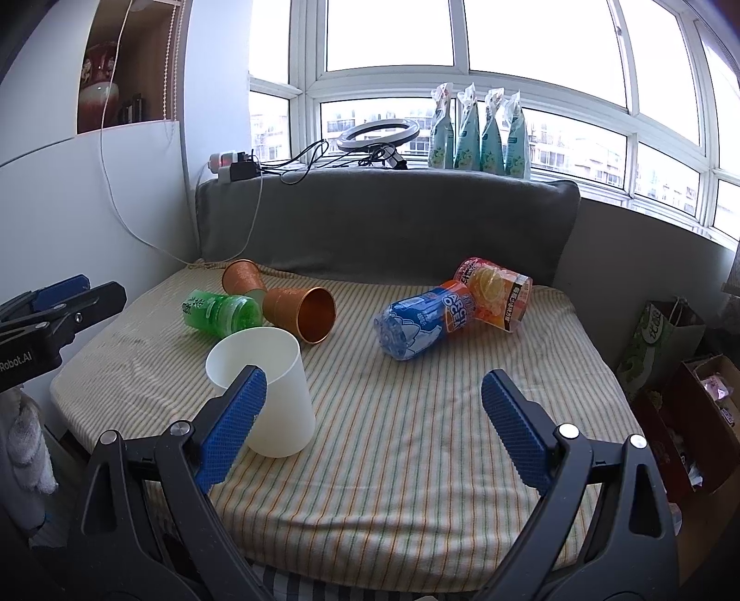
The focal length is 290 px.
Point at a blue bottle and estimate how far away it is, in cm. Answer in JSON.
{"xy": [416, 324], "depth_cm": 30.5}
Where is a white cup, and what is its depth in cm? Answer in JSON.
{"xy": [286, 406], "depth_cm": 19.1}
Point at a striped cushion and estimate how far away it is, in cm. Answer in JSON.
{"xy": [416, 439], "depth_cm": 22.8}
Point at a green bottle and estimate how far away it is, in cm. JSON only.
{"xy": [222, 312], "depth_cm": 32.8}
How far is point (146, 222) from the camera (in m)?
0.506
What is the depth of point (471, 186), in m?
0.461
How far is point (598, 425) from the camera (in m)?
0.197
